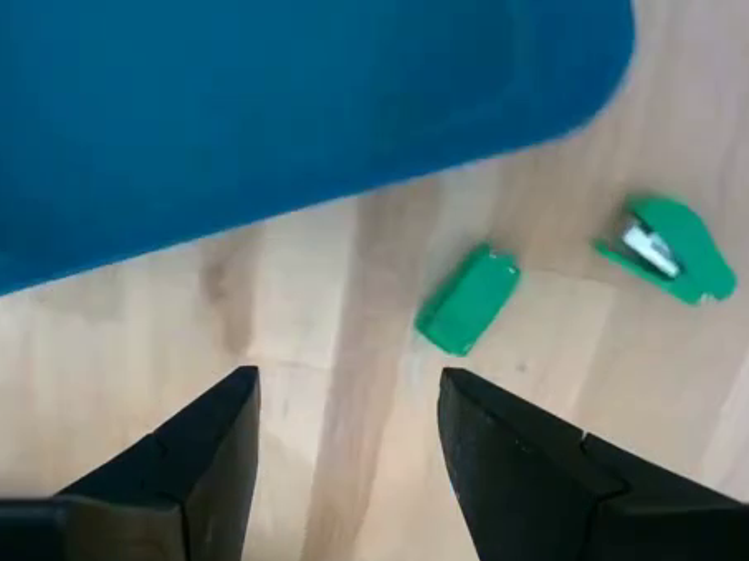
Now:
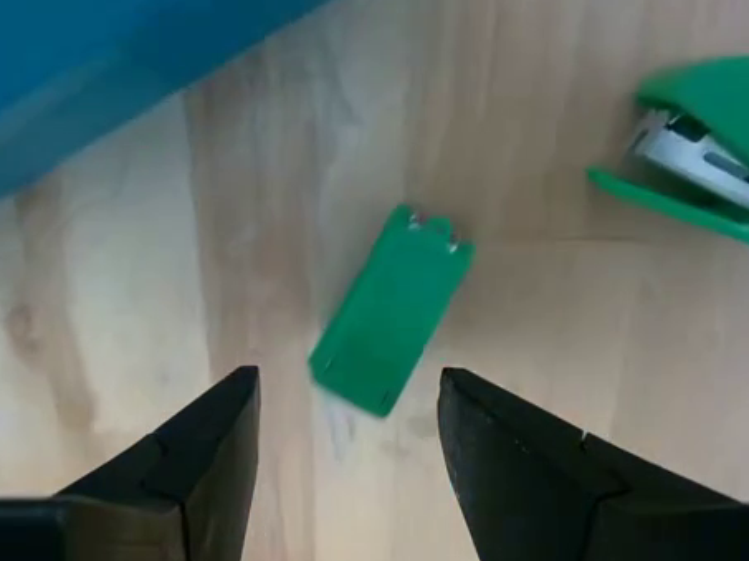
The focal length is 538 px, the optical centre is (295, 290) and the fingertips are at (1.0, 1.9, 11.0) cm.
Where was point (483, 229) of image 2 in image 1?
[529, 262]
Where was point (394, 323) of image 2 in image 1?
[474, 304]
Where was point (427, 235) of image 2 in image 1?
[499, 262]
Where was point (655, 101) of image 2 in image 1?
[631, 212]
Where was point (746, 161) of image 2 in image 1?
[670, 249]
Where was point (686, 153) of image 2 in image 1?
[641, 241]
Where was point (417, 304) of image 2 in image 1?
[487, 298]
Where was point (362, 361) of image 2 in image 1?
[451, 322]
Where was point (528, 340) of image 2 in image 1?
[545, 331]
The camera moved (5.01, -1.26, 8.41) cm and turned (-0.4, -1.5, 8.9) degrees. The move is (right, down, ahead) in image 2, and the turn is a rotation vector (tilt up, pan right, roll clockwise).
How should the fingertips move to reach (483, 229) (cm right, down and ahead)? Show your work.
In image 1: (529, 262)
Lens distortion: small
Without the rotation = (529, 262) rotated by (0.4, 1.5, -8.9) degrees = (538, 220)
Disparity in x = 538 - 483 = 55 px
Pixels from centre = 538 - 295 = 243 px
Depth = (focal length * move right - pixels from centre * move ahead) / disparity = (538 * 5.01 - 243 * 8.41) / 55 = (2695.38 - 2043.63) / 55 = 651.75 / 55 = 11.8 cm
Right of the camera = (x - centre x) * depth / focal length = (483 - 295) * 11.8 / 538 = 4.1 cm
Down from the camera = (y - centre y) * depth / focal length = (229 - 290) * 11.8 / 538 = -1.3 cm
Offset = (right, down, depth) - fingertips = (4.1, -1.3, 11.8) - (1.0, 1.9, 11.0) = (3.1, -3.2, 0.8) cm
If I closed now, would that point be between the fingertips? no
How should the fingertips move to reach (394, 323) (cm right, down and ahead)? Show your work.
In image 1: (474, 304)
Lens distortion: small
Without the rotation = (474, 304) rotated by (0.4, 1.5, -8.9) degrees = (489, 271)
Disparity in x = 489 - 394 = 95 px
Pixels from centre = 489 - 295 = 194 px
Depth = (focal length * move right - pixels from centre * move ahead) / disparity = (538 * 5.01 - 194 * 8.41) / 95 = (2695.38 - 1631.54) / 95 = 1063.84 / 95 = 11.2 cm
Right of the camera = (x - centre x) * depth / focal length = (394 - 295) * 11.2 / 538 = 2.1 cm
Down from the camera = (y - centre y) * depth / focal length = (323 - 290) * 11.2 / 538 = 0.7 cm
Offset = (right, down, depth) - fingertips = (2.1, 0.7, 11.2) - (1.0, 1.9, 11.0) = (1.1, -1.2, 0.2) cm
If I closed now, would that point be between the fingertips? maybe
